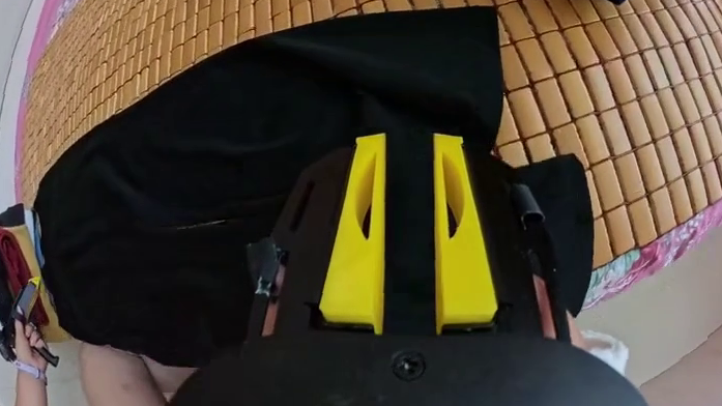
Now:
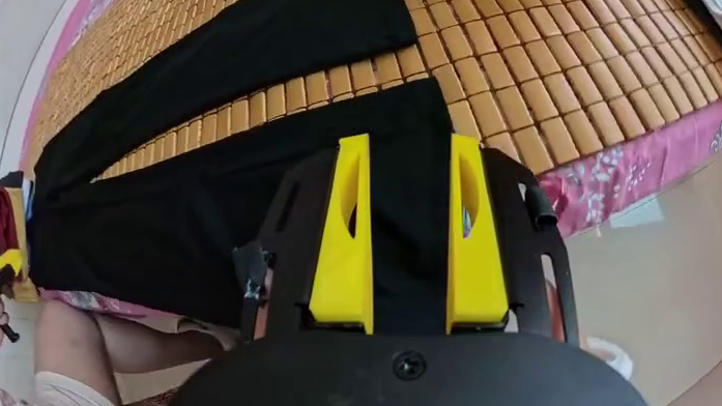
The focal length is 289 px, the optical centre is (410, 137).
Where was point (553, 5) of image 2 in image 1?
[661, 45]
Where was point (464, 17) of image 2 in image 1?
[580, 54]
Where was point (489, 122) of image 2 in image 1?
[609, 194]
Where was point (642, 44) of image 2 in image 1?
out of view
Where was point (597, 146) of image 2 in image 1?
[688, 214]
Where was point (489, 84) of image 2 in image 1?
[609, 148]
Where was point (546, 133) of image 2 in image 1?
[654, 204]
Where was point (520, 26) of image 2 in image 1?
[635, 74]
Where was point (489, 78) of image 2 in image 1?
[609, 141]
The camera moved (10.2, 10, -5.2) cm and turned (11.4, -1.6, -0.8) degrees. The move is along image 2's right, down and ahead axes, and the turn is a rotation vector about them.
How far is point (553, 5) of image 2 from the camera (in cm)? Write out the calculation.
In image 1: (661, 45)
Lens distortion: too large to triangulate
Depth ~ 27.3 cm
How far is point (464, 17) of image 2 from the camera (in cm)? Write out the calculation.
In image 1: (580, 54)
Lens distortion: too large to triangulate
Depth ~ 28.1 cm
